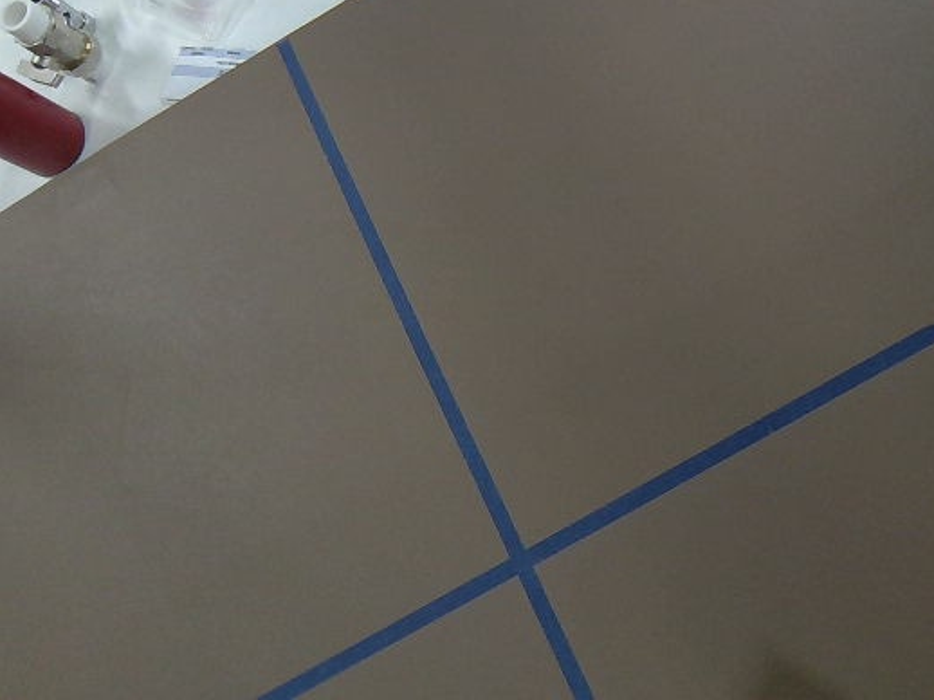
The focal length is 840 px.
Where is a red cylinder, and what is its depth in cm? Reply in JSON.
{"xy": [35, 132], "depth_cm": 68.7}
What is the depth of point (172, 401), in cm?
55.3
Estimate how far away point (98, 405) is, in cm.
56.5
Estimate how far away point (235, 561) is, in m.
0.52
